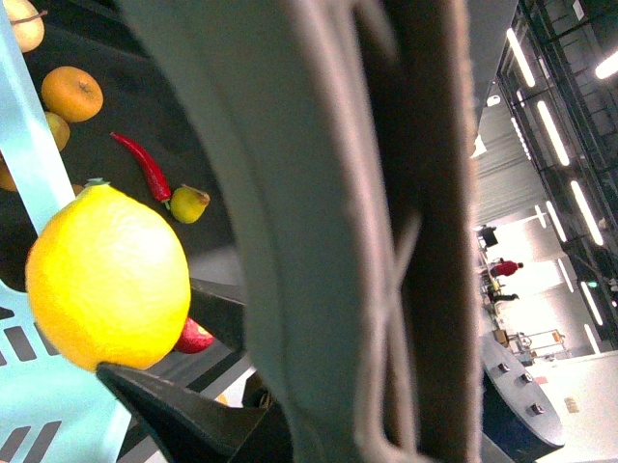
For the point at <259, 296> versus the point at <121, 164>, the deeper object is the point at <121, 164>.
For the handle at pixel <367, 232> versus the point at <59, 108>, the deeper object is the point at <59, 108>.
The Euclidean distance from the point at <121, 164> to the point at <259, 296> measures 703 millimeters.
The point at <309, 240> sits 60 millimeters from the camera.
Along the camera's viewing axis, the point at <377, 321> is 65 millimeters out.
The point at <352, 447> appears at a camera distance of 74 millimeters.
